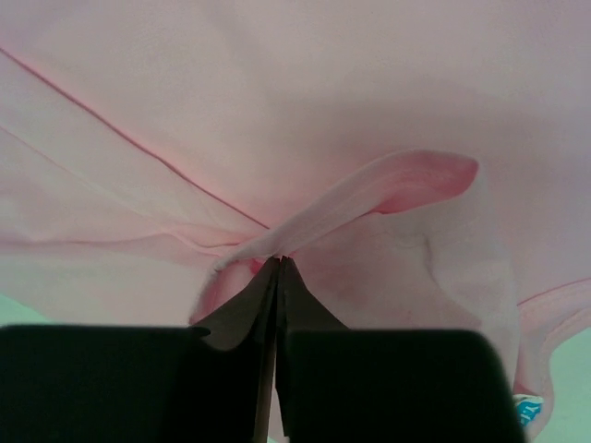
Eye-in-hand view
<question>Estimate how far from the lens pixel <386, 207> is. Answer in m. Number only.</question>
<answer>0.17</answer>
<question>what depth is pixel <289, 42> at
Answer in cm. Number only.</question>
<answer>15</answer>
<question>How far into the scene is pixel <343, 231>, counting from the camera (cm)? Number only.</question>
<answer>17</answer>
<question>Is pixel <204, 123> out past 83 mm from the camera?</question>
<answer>yes</answer>
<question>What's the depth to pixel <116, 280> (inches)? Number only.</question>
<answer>8</answer>
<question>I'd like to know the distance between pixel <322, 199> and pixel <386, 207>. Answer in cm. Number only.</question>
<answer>3</answer>
